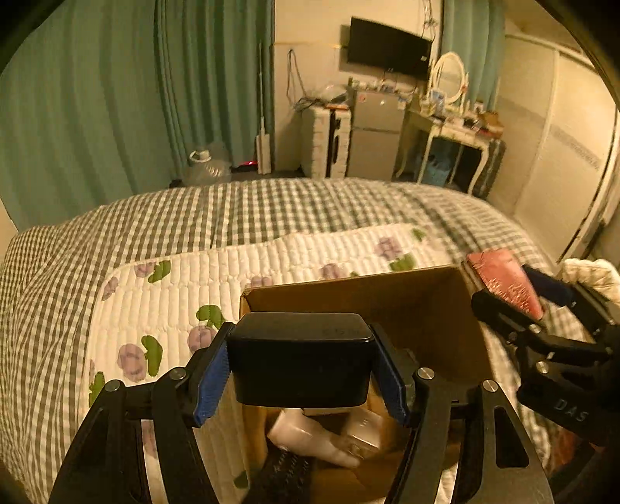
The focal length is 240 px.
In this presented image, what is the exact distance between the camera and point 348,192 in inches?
17.72

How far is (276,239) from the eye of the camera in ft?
1.175

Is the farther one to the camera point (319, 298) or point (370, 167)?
point (370, 167)

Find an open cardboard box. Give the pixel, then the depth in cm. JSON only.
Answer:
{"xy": [426, 310], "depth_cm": 26.9}

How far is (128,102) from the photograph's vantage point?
917mm

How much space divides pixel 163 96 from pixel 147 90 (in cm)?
22.5

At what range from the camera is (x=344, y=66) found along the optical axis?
138.0 cm

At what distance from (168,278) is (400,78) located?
2.215 metres

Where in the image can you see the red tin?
(504, 281)

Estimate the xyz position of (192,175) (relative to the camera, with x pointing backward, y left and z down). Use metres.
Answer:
(-1.293, 0.671, -0.555)

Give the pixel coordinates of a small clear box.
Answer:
(364, 430)

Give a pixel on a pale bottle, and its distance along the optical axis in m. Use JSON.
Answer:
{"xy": [310, 436], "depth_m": 0.186}

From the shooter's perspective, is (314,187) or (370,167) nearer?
(314,187)

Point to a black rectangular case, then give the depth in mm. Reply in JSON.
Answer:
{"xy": [300, 358], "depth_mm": 92}

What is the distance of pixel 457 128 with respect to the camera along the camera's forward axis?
1.356 m

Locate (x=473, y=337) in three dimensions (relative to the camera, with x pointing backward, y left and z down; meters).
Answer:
(-0.183, -0.171, 0.072)

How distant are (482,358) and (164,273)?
406 millimetres

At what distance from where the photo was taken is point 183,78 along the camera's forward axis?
1296mm

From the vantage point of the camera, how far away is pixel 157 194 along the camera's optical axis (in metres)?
0.421

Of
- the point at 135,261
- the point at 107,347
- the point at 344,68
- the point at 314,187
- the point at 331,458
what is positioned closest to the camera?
the point at 331,458

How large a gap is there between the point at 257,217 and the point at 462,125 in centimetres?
209.9

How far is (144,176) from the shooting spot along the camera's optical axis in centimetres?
128.3
